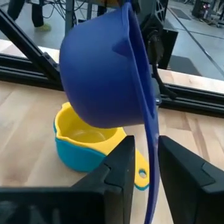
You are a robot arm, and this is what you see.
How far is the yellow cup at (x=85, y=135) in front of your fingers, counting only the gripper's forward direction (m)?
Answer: 0.165 metres
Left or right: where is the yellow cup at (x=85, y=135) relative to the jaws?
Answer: left
